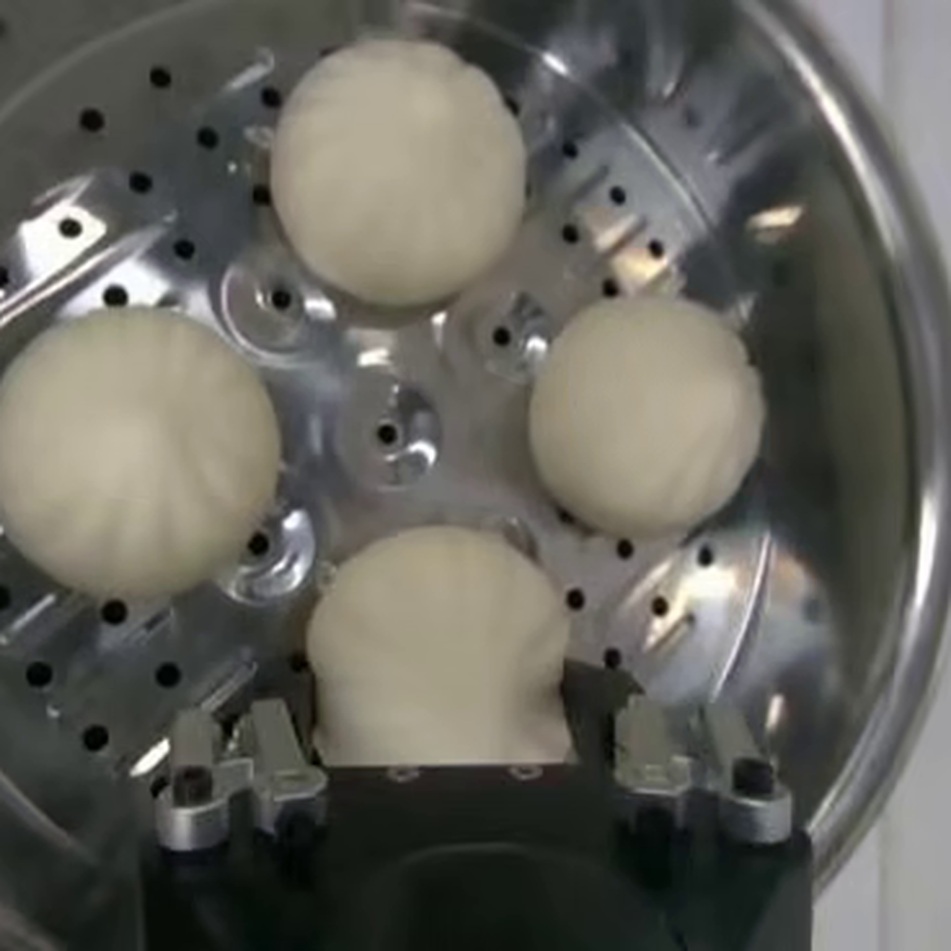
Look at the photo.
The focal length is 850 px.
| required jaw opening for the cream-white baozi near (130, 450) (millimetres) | 64 |
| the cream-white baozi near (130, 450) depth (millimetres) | 181 |
